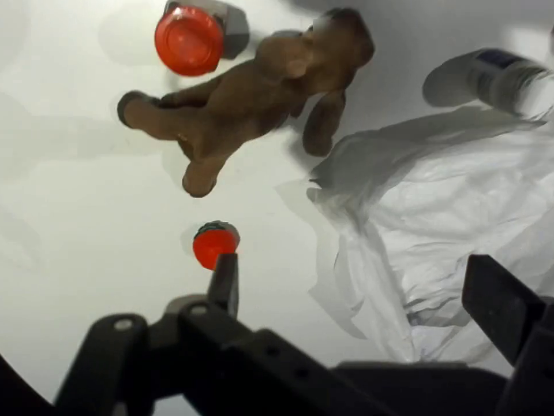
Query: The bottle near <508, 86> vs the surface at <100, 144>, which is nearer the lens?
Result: bottle near <508, 86>
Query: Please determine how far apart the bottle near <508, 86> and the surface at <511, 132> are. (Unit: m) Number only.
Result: 0.044
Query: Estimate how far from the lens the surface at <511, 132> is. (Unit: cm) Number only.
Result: 36.5
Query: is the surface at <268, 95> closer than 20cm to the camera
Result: No.
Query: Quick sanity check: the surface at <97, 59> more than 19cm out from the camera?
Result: Yes.
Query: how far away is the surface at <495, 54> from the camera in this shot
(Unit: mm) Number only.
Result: 378
